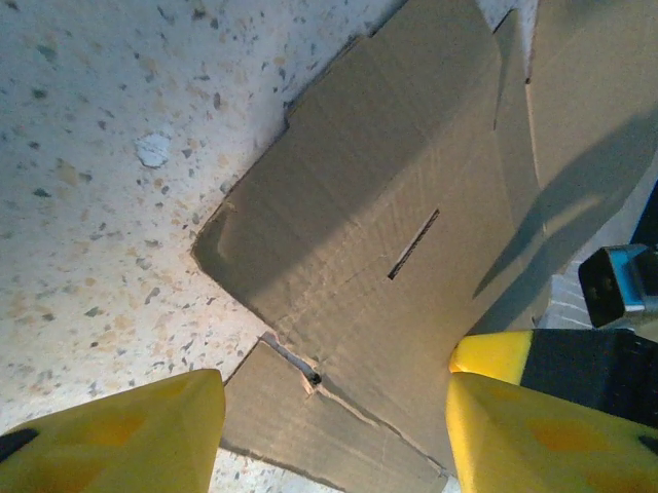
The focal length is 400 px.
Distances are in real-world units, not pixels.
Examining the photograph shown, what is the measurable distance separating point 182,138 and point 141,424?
2.49 inches

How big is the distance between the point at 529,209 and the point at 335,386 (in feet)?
0.598

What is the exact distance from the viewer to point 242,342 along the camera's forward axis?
128 mm

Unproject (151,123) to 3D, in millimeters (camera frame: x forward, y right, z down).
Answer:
(90, -40, -28)

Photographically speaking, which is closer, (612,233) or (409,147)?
(409,147)

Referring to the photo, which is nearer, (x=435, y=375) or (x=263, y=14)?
(x=263, y=14)

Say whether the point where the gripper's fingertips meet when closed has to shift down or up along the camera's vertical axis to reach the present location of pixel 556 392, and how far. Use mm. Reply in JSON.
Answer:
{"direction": "down", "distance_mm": 30}

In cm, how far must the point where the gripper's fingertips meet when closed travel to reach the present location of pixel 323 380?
7.4

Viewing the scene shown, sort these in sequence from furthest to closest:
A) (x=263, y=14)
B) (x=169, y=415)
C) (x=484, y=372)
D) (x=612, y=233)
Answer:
(x=612, y=233)
(x=484, y=372)
(x=263, y=14)
(x=169, y=415)

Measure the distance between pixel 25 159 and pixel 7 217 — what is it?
1.2cm

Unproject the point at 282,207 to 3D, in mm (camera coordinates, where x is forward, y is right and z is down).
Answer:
(123, -14, -12)

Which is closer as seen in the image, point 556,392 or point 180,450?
point 180,450

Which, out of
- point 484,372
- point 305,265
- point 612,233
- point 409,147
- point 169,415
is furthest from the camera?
point 612,233

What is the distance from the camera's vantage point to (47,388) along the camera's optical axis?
0.301 feet

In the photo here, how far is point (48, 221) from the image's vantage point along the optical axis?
0.082 m

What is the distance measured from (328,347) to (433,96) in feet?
0.356

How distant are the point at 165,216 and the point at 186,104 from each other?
0.027 meters

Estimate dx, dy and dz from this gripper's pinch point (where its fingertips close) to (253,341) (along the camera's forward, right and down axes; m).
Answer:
(0.038, -0.026, -0.003)

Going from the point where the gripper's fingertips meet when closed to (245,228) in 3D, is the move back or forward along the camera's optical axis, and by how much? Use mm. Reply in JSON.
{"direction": "forward", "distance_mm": 23}

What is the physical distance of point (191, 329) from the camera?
0.114m

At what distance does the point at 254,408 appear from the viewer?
14.1 centimetres

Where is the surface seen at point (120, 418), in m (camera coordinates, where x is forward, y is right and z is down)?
(0.071, -0.037, 0.031)

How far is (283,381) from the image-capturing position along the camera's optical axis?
0.483 feet

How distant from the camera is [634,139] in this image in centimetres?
40.7

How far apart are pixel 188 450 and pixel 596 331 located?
0.601 feet

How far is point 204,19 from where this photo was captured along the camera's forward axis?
0.299 feet

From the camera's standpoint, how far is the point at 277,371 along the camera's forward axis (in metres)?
0.143
